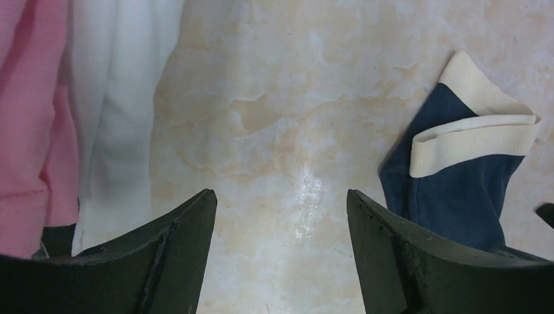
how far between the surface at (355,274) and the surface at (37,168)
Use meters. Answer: 0.277 m
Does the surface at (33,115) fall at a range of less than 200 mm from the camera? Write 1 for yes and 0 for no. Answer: 1
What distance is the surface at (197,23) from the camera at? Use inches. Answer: 8.6 in
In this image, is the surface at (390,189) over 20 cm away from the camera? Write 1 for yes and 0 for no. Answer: 1
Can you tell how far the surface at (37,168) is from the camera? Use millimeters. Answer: 103 mm
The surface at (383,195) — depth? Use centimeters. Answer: 28.5 cm
